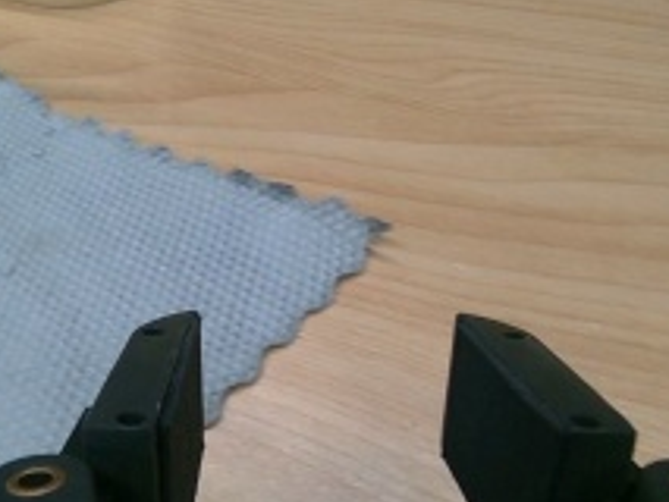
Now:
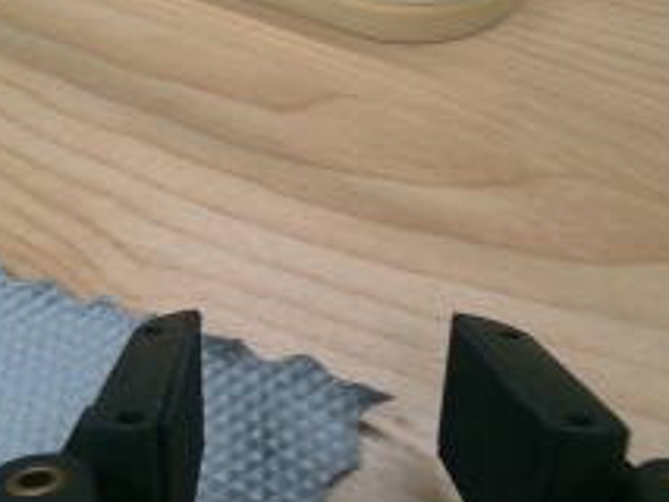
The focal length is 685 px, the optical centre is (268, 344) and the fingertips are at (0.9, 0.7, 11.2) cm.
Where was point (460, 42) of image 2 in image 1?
[116, 3]
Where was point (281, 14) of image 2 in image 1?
out of view
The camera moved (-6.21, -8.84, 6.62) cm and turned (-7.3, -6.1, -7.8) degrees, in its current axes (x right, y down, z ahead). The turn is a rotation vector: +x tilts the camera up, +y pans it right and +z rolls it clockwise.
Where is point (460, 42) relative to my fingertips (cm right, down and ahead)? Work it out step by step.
Same point in image 1: (116, 3)
Lens distortion: small
Corrected for the turn = (116, 3) rotated by (7.3, 6.1, 7.8) degrees = (239, -122)
Parallax in x = 239 - 460 = -221 px
Pixels from centre = 239 - 268 = -29 px
Depth = (focal length × move right - pixels from centre × move ahead) / parallax = (685 × (-6.21) - (-29) × 6.62) / (-221) = (-4253.85 - (-191.98)) / (-221) = -4061.87 / (-221) = 18.4 cm
Right of the camera = (x - centre x) × depth / focal length = (460 - 268) × 18.4 / 685 = 5.2 cm
Down from the camera = (y - centre y) × depth / focal length = (42 - 344) × 18.4 / 685 = -8.1 cm
Offset = (right, down, depth) - fingertips = (5.2, -8.1, 18.4) - (0.9, 0.7, 11.2) = (4.3, -8.8, 7.2) cm
Would closing now pinch that exact spot? no
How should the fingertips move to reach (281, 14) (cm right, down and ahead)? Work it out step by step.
Same point in image 1: out of view, so can't triangulate
Depth by eye ≈ 18.6 cm
Right of the camera = (x - centre x) × depth / focal length = (281 - 268) × 18.6 / 685 = 0.4 cm
Down from the camera = (y - centre y) × depth / focal length = (14 - 344) × 18.6 / 685 = -9.0 cm
Offset = (right, down, depth) - fingertips = (0.4, -9.0, 18.6) - (0.9, 0.7, 11.2) = (-0.5, -9.7, 7.4) cm
Would closing now pinch that exact spot? no
